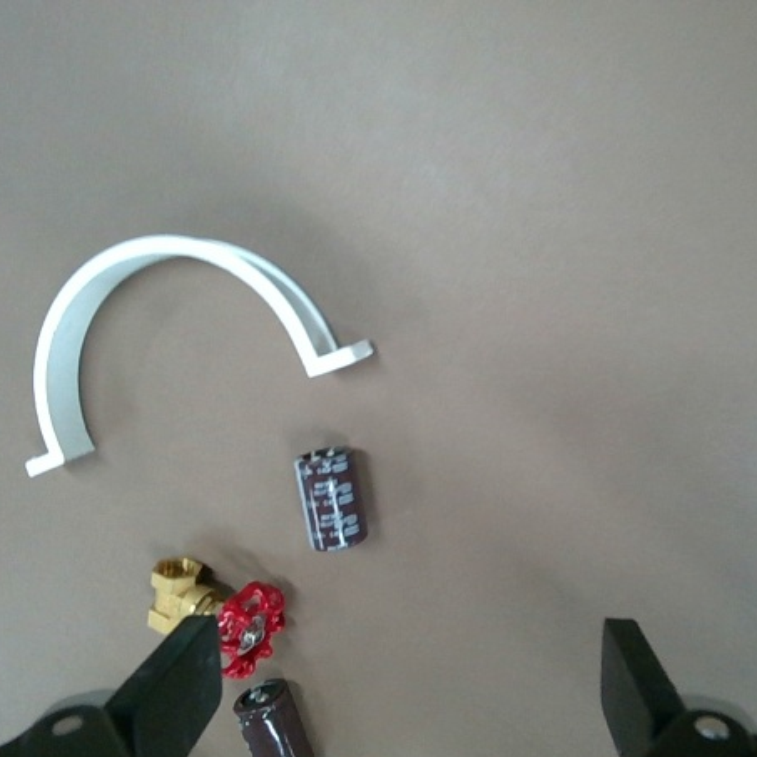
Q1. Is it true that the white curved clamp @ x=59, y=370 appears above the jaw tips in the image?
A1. yes

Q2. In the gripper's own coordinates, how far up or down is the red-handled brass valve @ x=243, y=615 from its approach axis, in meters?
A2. 0.055 meters down

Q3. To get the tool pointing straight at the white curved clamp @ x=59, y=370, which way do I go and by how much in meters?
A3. 0.197 meters to the left, then 0.067 meters up

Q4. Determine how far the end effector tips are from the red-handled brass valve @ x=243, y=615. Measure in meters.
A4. ~0.189 meters

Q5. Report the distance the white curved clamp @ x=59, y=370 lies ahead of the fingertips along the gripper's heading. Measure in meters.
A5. ~0.182 meters

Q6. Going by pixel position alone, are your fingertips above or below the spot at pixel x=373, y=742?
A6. above

